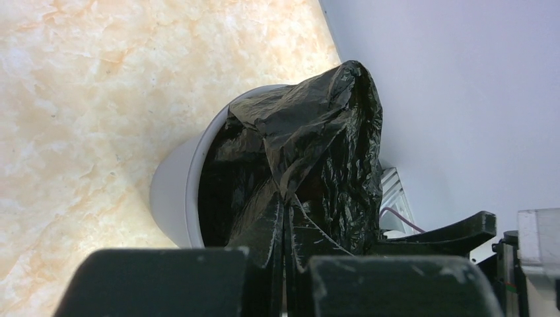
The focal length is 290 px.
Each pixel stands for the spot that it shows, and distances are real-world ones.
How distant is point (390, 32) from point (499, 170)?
17.13 inches

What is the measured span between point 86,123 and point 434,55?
0.73 metres

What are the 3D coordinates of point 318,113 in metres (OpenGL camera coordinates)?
(0.017, 0.023, -0.142)

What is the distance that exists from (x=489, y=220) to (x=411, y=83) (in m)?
0.61

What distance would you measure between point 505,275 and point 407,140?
674mm

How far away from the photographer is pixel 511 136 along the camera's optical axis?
0.64 m

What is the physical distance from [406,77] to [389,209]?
38.0 cm

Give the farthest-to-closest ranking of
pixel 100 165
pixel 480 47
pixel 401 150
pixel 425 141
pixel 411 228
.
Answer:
pixel 411 228
pixel 401 150
pixel 425 141
pixel 480 47
pixel 100 165

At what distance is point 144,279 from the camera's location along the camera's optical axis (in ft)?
0.10

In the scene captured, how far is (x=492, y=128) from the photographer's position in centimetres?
65.9

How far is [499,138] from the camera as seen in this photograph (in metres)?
0.66

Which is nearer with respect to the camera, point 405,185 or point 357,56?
point 357,56

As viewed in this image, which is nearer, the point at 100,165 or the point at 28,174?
the point at 28,174

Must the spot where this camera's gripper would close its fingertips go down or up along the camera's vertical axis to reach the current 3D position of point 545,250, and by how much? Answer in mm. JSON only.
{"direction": "down", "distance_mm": 31}

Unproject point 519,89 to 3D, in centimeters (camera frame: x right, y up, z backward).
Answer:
(49.3, 14.5, -59.3)

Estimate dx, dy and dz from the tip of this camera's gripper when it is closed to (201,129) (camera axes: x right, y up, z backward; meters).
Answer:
(-0.153, 0.074, -0.378)

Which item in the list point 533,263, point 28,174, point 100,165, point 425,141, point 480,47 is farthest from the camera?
point 425,141

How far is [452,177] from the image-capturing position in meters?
0.78

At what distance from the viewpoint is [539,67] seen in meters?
0.56

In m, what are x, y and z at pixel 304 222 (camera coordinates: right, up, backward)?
(0.007, -0.023, -0.101)

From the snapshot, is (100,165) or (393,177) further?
(393,177)

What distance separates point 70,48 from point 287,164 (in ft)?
1.49

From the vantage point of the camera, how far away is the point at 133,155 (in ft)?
1.49

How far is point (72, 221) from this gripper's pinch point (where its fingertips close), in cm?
39.7

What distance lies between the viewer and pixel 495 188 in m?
0.71

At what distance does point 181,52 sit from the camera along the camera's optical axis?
1.689ft

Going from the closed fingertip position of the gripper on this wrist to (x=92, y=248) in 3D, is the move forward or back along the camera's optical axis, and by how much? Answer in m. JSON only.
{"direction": "forward", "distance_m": 0.261}
